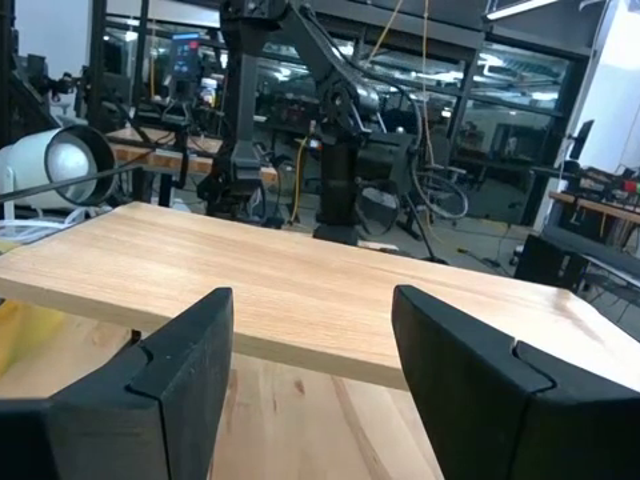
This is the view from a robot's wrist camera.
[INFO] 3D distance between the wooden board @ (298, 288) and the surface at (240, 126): 0.5 metres.
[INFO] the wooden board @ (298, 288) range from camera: 0.3 metres.
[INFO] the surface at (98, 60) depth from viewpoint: 2.1 metres.
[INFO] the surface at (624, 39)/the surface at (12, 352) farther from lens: The surface at (624, 39).
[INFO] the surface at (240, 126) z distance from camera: 0.7 metres.
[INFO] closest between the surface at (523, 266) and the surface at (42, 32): The surface at (42, 32).
